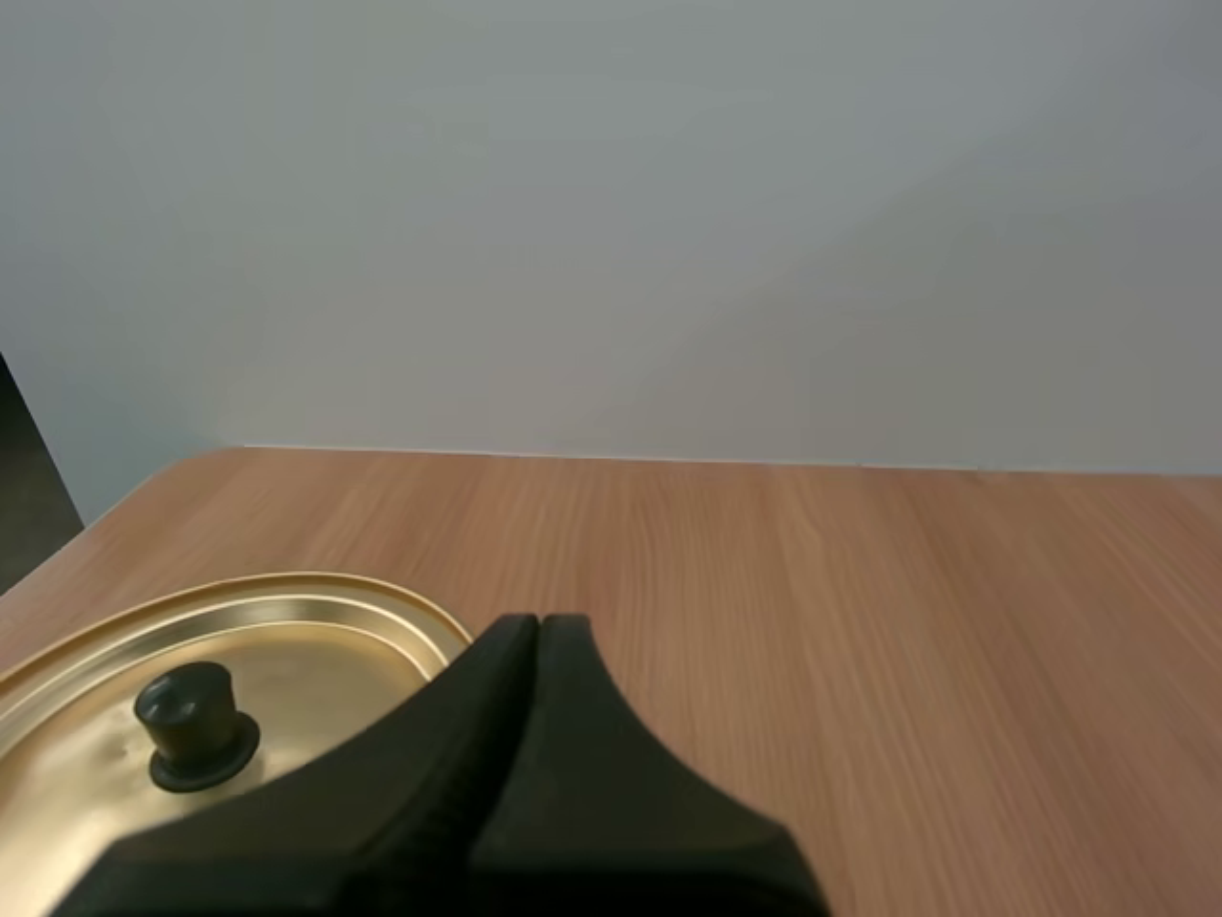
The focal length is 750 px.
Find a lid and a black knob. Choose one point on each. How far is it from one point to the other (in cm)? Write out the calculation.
Lid: at (319, 654), depth ≈ 25.9 cm
Black knob: at (205, 740), depth ≈ 19.5 cm
Difference across the image ≈ 0.7 cm
Depth difference = 25.9 - 19.5 = 6.4 cm
Total distance = √(difference across the image² + depth difference²) = √(0.7² + 6.4²) = 6.4 cm
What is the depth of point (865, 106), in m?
0.399
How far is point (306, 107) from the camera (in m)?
0.417
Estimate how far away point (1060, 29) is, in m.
0.377
